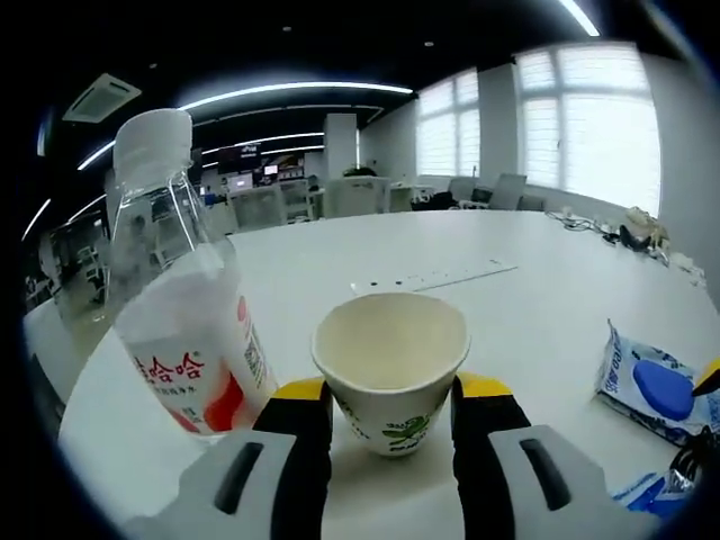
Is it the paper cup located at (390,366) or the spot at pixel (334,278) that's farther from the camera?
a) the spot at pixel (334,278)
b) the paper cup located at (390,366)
a
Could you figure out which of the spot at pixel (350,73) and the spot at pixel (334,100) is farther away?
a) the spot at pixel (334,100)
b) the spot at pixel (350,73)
a
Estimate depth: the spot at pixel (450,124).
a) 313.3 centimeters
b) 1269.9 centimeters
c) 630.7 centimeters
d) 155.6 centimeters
a
